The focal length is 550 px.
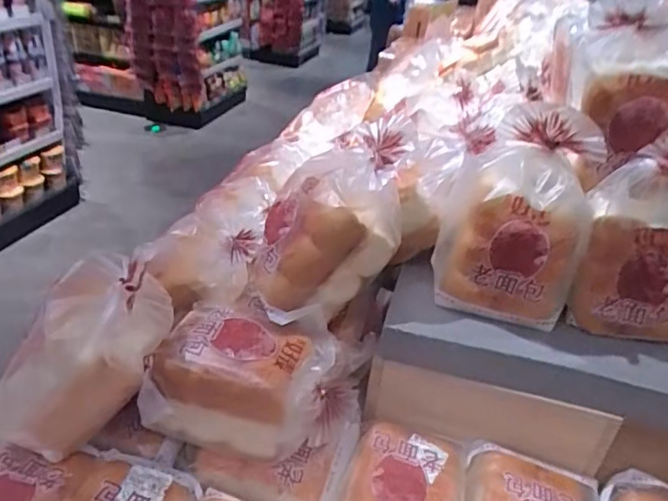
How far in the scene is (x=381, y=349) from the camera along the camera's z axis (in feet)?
2.218

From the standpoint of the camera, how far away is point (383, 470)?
25.20 inches

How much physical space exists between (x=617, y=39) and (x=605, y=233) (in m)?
0.234

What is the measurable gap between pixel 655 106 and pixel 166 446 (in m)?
0.689

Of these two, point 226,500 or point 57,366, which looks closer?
point 57,366

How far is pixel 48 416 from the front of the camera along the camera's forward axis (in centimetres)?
55.9

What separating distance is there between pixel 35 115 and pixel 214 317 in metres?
2.032

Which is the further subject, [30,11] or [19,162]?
[19,162]

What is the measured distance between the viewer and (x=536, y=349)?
2.124ft

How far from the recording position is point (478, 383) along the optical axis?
0.665 meters

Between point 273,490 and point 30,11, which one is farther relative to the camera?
point 30,11

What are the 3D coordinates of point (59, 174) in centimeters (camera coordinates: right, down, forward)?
(-120.9, -33.4, 240.2)

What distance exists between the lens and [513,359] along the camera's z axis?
0.648 metres

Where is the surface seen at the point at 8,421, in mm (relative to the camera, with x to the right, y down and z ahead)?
(-346, 182, 580)

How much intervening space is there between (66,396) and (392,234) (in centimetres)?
39.4

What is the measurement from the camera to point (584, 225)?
0.628m

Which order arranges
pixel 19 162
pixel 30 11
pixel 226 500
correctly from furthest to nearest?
pixel 19 162
pixel 30 11
pixel 226 500

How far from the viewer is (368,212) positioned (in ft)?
2.081

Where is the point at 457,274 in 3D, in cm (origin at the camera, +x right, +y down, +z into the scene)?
(15.4, 3.0, 68.2)

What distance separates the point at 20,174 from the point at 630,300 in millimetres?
2352

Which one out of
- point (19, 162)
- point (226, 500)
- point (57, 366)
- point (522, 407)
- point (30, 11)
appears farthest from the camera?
point (19, 162)

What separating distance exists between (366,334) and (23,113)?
2.104 m

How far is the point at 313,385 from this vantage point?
0.628 metres
